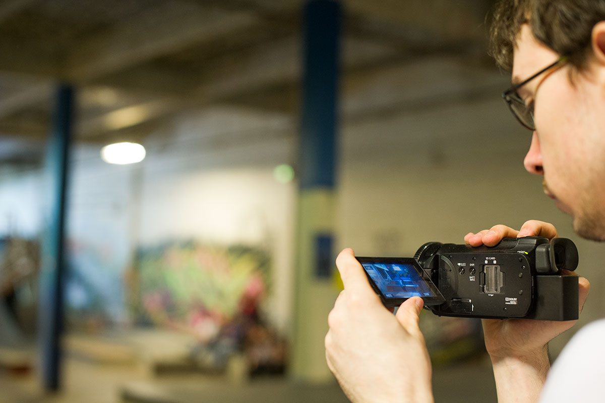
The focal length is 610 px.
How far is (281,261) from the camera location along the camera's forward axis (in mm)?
9898

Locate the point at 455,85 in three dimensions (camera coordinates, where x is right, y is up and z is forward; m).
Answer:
(1.84, 1.39, 7.27)

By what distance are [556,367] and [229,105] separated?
818cm

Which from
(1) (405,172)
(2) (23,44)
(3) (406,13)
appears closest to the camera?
(3) (406,13)

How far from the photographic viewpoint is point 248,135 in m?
9.98

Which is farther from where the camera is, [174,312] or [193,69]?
[174,312]

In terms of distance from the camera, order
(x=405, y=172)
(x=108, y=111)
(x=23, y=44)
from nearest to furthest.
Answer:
(x=23, y=44), (x=405, y=172), (x=108, y=111)

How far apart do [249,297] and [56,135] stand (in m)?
3.37

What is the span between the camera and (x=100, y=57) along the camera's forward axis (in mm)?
6469

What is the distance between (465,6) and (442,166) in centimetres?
278

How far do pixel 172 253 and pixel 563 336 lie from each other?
790cm

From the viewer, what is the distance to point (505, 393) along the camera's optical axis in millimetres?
965

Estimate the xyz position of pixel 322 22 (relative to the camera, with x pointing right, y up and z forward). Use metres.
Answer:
(0.15, 1.35, 4.58)

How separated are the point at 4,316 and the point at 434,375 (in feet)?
17.7

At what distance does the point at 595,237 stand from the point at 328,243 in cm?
388

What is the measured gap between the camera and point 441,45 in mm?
5891

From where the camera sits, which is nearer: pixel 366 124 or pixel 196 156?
pixel 366 124

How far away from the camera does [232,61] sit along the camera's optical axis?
25.3 ft

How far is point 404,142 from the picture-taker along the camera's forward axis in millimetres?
8117

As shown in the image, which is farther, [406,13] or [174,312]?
[174,312]

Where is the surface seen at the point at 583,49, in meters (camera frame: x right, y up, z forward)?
(0.31, 0.17, 0.68)

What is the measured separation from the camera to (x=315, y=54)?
464 cm

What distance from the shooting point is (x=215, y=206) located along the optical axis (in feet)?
35.3
